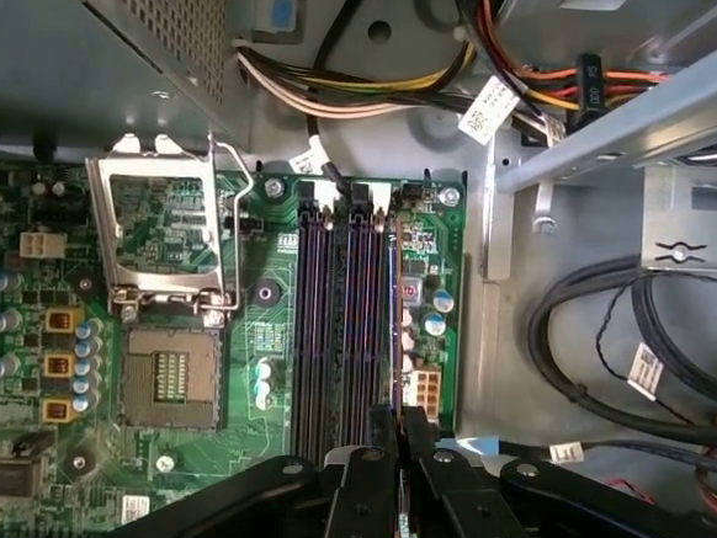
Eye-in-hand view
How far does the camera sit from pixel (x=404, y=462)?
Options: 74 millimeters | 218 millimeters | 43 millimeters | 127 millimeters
127 millimeters
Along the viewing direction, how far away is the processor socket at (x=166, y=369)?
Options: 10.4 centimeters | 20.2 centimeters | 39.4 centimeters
20.2 centimeters
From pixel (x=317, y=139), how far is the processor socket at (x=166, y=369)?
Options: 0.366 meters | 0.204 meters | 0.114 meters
0.114 meters
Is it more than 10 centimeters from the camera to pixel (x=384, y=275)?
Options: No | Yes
Yes
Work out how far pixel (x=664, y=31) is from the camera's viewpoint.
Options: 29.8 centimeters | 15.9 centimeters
15.9 centimeters
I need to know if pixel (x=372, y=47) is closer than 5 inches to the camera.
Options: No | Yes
No
